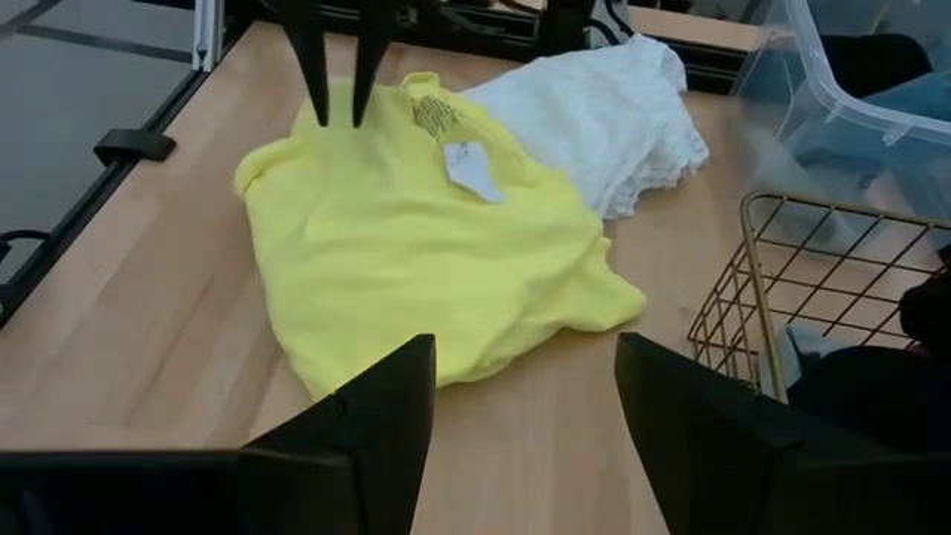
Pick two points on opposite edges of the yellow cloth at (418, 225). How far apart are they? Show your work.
Actual size ~ 22.0 cm
Edges: (264, 285), (557, 172)
Size in pixels = sqrt((557 - 264)**2 + (285 - 172)**2) = 314 px
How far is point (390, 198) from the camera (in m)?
0.305
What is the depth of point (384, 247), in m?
0.297
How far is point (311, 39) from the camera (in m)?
0.267
